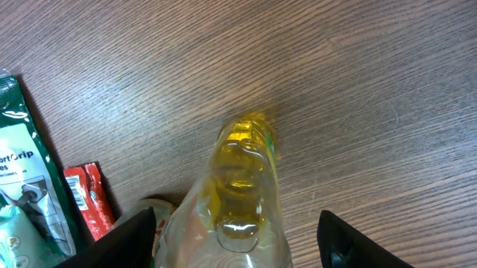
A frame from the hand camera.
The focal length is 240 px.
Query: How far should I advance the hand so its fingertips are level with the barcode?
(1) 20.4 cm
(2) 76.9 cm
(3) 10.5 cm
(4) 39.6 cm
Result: (3) 10.5 cm
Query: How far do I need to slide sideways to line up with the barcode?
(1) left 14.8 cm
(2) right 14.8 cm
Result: (1) left 14.8 cm
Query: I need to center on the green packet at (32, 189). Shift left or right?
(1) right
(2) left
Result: (2) left
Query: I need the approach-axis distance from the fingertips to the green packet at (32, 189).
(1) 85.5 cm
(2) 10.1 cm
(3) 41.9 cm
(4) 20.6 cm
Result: (2) 10.1 cm
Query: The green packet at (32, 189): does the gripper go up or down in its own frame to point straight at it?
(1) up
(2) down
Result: (2) down
